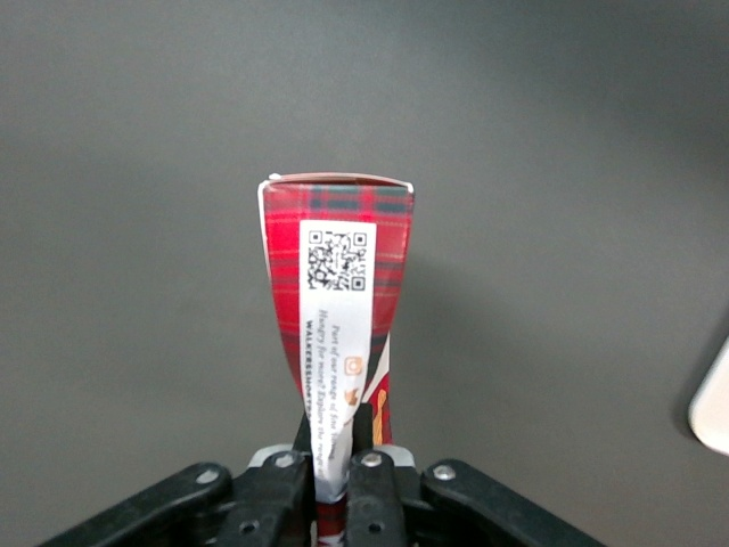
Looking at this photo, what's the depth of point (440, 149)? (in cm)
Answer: Approx. 39.6 centimeters
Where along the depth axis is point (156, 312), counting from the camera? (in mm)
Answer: Approx. 438 millimeters
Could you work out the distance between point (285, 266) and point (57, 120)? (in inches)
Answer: Approx. 16.2 inches
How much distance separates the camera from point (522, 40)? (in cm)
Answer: Approx. 37.5 centimeters
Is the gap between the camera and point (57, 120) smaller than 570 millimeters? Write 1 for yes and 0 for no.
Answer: 1
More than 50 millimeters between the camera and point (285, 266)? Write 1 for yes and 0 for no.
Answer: 1
